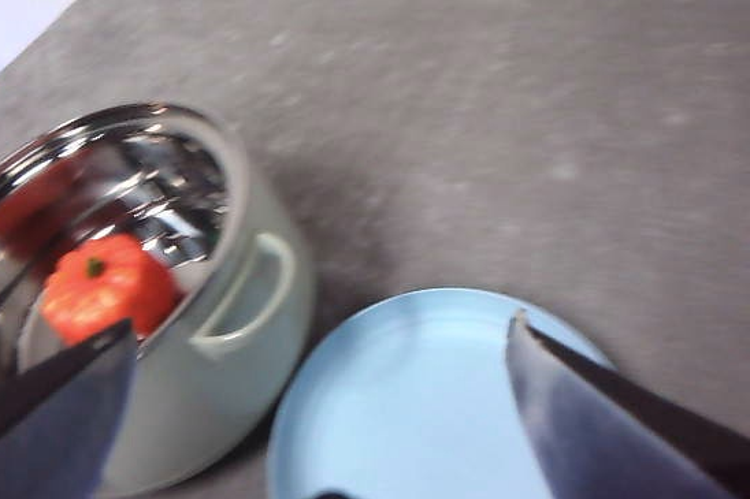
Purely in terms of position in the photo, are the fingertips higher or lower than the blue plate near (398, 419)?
Higher.
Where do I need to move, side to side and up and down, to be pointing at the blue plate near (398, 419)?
4.6 centimetres to the right, 17.7 centimetres down.
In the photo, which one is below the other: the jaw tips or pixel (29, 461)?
Pixel (29, 461).
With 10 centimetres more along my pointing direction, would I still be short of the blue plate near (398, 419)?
Yep.
